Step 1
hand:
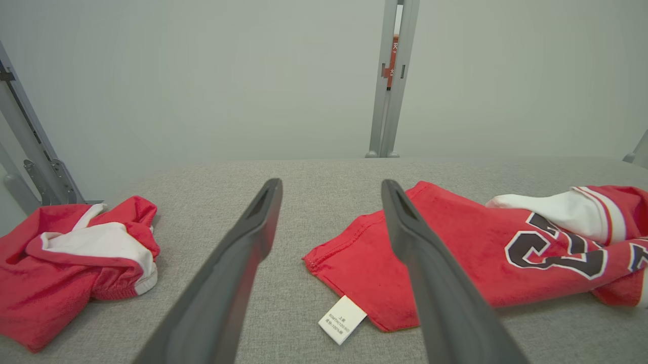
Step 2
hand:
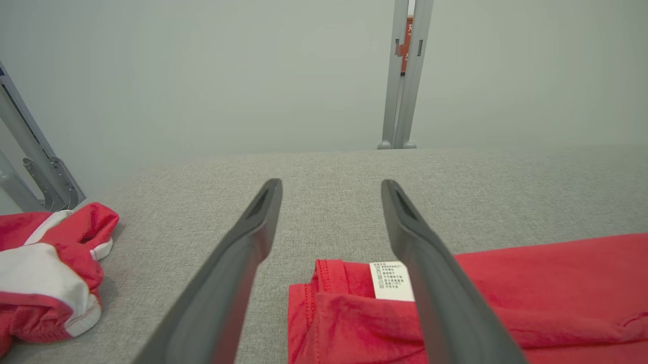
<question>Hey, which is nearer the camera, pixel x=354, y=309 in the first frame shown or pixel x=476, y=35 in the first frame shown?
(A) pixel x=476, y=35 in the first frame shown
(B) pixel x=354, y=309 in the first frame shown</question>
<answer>(B) pixel x=354, y=309 in the first frame shown</answer>
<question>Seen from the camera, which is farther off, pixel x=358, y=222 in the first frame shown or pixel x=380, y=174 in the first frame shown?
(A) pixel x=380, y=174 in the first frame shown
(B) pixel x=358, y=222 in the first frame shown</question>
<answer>(A) pixel x=380, y=174 in the first frame shown</answer>
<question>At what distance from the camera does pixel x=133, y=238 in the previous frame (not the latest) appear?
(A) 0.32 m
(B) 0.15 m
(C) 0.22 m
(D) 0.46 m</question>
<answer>(C) 0.22 m</answer>
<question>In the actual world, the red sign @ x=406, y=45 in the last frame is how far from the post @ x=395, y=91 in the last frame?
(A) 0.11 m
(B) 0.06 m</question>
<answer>(A) 0.11 m</answer>
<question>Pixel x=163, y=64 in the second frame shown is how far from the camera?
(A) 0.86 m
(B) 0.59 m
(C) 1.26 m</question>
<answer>(B) 0.59 m</answer>
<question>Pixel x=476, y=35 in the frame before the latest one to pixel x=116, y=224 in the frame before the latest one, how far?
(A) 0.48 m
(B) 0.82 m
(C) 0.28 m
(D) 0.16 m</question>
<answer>(B) 0.82 m</answer>
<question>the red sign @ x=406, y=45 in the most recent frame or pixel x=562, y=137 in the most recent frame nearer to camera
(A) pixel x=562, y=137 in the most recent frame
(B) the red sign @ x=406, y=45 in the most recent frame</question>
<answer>(B) the red sign @ x=406, y=45 in the most recent frame</answer>
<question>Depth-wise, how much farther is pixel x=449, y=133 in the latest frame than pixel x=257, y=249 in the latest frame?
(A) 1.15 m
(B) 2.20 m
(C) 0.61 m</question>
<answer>(C) 0.61 m</answer>
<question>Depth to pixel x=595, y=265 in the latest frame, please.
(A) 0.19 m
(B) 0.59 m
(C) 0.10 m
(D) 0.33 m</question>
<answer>(A) 0.19 m</answer>
